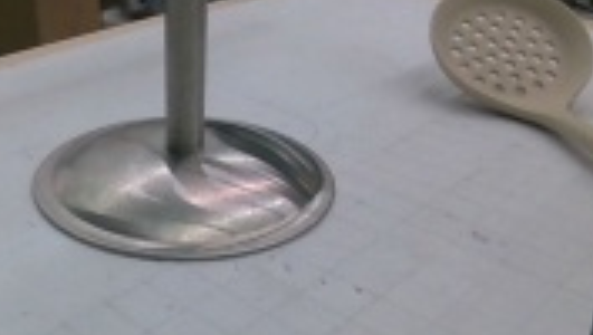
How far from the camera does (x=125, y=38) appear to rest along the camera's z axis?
1.873 ft

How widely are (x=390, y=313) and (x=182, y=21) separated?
0.15 m

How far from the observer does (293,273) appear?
302 mm

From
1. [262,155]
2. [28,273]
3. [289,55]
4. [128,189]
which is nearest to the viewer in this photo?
[28,273]

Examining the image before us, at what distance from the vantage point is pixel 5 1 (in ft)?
7.37

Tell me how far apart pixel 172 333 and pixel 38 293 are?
0.06 m

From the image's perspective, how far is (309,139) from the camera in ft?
1.40

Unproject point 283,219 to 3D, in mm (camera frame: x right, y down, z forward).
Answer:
(-7, 24, 333)

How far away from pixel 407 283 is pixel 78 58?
1.065 feet

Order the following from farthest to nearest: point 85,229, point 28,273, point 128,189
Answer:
point 128,189
point 85,229
point 28,273

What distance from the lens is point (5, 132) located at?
15.84 inches

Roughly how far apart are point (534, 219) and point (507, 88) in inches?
5.48

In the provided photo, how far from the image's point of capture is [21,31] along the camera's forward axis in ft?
7.45

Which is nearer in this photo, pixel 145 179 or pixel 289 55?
pixel 145 179

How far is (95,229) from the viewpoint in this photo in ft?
1.02

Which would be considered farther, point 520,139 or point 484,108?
point 484,108

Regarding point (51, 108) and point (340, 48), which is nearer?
point (51, 108)

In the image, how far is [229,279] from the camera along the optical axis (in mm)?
293

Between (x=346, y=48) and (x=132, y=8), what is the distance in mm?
2167

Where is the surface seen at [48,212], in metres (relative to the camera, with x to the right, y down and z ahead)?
(-0.115, 0.020, 0.323)

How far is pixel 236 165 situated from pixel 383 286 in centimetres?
10.5

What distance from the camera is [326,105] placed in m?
0.47

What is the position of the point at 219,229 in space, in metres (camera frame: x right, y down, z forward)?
(-0.035, 0.027, 0.320)
